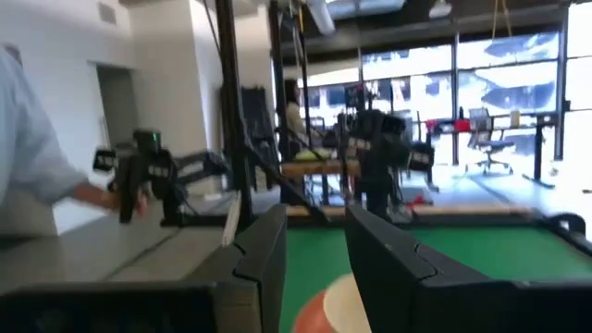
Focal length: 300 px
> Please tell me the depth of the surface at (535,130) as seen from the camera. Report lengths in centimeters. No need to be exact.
roughly 390 centimeters
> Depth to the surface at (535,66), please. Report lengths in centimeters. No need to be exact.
roughly 398 centimeters
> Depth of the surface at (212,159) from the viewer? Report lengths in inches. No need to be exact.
roughly 38 inches
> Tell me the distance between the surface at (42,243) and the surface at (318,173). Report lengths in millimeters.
roughly 2597 millimeters
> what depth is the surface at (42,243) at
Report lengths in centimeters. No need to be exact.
roughly 261 centimeters
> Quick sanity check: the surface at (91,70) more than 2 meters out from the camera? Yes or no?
yes
